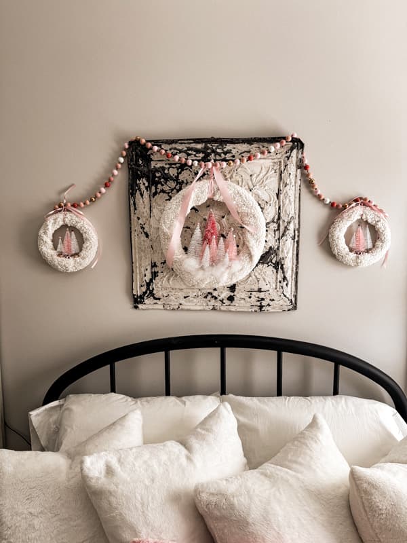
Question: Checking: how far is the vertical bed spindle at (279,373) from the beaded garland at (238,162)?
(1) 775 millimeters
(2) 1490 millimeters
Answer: (1)

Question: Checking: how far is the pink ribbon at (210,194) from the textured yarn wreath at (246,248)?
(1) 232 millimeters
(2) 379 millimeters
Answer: (1)

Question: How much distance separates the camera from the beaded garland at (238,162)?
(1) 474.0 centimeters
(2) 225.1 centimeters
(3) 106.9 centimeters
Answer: (2)

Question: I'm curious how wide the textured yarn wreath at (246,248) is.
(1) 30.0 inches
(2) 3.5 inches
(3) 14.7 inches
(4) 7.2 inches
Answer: (3)

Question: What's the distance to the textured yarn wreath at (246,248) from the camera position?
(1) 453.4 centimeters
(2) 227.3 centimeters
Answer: (2)

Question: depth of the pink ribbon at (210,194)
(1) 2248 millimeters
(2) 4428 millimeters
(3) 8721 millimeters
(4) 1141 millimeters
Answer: (1)

